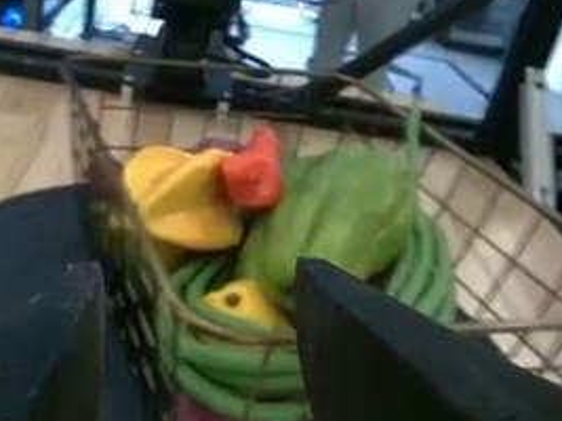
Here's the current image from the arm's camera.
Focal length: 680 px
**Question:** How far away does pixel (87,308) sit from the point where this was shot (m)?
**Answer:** Pixel (87,308) sits about 0.084 meters away.

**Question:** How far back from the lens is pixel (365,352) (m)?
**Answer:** Roughly 0.084 meters from the viewpoint.

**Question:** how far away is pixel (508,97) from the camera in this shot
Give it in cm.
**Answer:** Maybe 80.7 centimeters.

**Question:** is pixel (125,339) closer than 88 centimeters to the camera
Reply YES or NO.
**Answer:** YES.

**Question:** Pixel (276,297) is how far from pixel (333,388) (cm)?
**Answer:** About 21.5 centimeters apart.

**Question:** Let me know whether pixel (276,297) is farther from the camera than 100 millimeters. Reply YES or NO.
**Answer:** YES.

